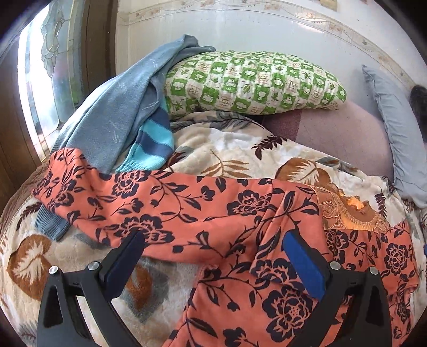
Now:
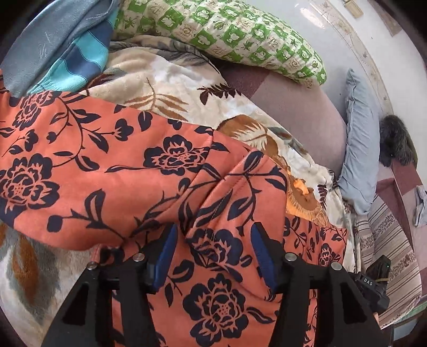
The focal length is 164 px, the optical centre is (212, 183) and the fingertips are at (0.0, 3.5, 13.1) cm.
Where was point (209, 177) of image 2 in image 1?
[273, 214]
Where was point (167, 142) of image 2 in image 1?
[241, 196]
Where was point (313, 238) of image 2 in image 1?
[374, 245]
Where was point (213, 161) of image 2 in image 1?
[274, 202]
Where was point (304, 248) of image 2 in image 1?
[364, 255]
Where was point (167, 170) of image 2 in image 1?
[245, 214]
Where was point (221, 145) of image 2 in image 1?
[279, 189]
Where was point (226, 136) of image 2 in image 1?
[283, 181]
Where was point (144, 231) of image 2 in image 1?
[234, 253]
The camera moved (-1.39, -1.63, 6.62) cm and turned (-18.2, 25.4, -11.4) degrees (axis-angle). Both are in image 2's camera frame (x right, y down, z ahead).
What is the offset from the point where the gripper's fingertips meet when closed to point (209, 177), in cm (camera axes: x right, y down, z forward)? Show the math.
Match in image 1: (273, 214)
Lens distortion: too large to triangulate
Depth ~ 13.7 cm
Right of the camera = (x - centre x) * depth / focal length = (209 - 212) * 13.7 / 164 = -0.3 cm
Down from the camera = (y - centre y) * depth / focal length = (177 - 183) * 13.7 / 164 = -0.5 cm
Offset = (right, down, depth) - fingertips = (-0.3, -0.5, 13.7) - (0.0, 3.5, 13.1) = (-0.3, -4.0, 0.6) cm
Would the fingertips close on that exact spot? no
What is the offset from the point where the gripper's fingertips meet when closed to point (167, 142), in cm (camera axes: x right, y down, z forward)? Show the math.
Match in image 1: (241, 196)
Lens distortion: small
Corrected for the turn = (241, 196) rotated by (18.2, -25.4, 11.4) degrees = (169, 140)
Disparity in x = 169 - 167 = 2 px, too small to triangulate
Depth ~ 17.2 cm
Right of the camera ~ -4.9 cm
Down from the camera ~ -4.5 cm
Offset = (right, down, depth) - fingertips = (-4.9, -4.5, 17.2) - (0.0, 3.5, 13.1) = (-4.9, -8.0, 4.1) cm
Would the fingertips close on that exact spot? no
